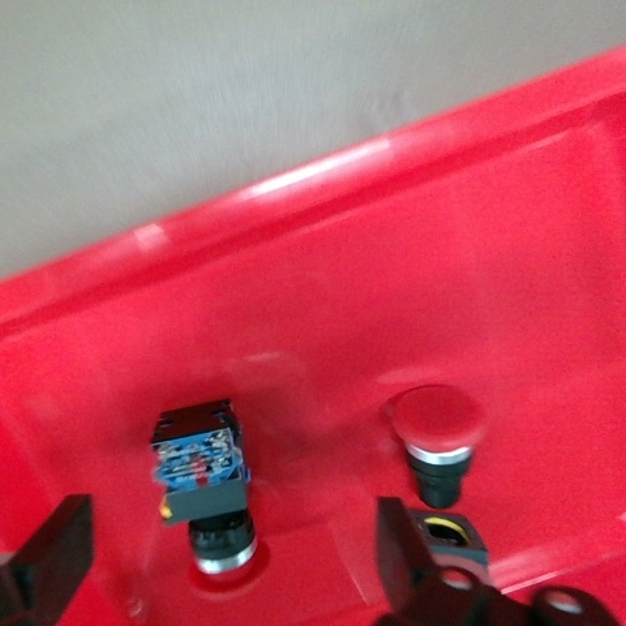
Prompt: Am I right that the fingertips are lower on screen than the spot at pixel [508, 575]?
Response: no

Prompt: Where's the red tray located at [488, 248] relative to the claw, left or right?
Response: right

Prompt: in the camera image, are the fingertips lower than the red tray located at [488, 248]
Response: yes

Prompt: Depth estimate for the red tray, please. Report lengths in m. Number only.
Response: 0.218

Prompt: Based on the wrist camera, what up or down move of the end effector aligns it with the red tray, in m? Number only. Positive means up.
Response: 0.088

